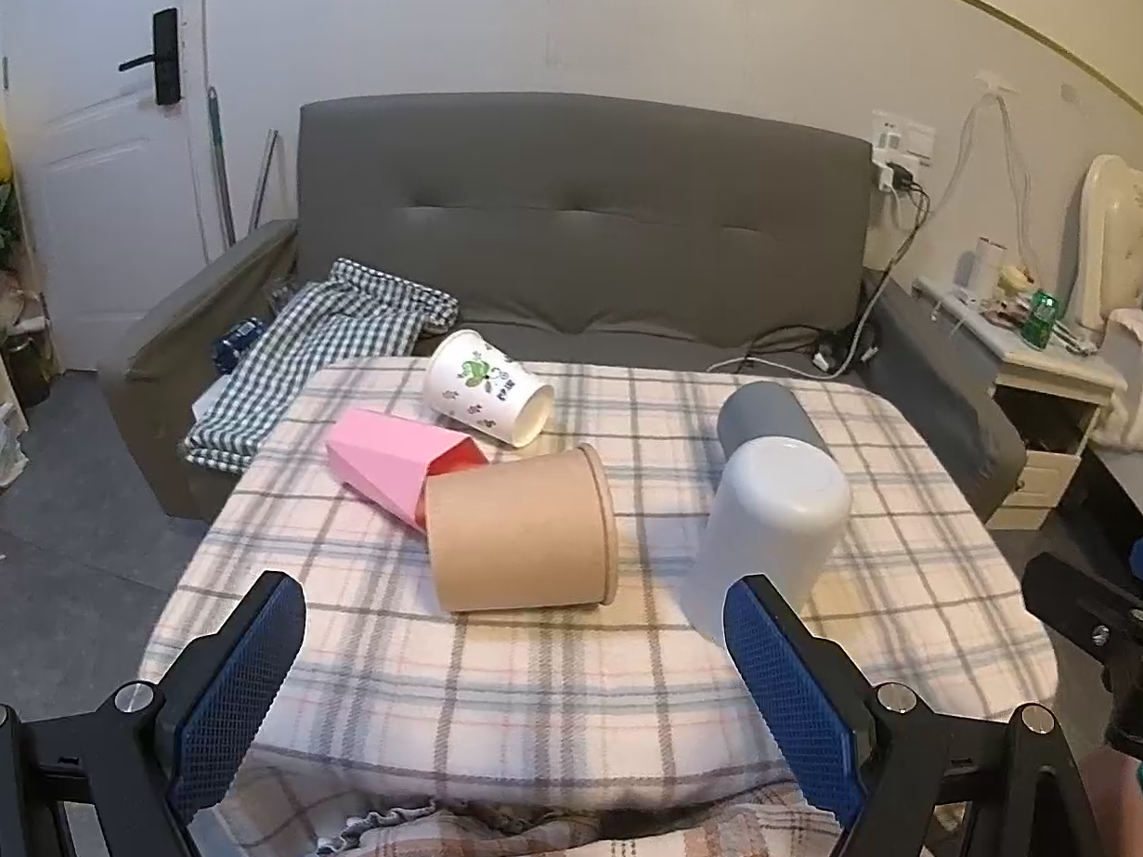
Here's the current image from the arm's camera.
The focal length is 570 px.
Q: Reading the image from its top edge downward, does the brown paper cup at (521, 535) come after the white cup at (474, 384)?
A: yes
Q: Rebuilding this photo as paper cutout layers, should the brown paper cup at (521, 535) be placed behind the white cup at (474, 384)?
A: no
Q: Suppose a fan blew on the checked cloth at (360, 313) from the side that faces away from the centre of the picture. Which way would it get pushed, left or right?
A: right
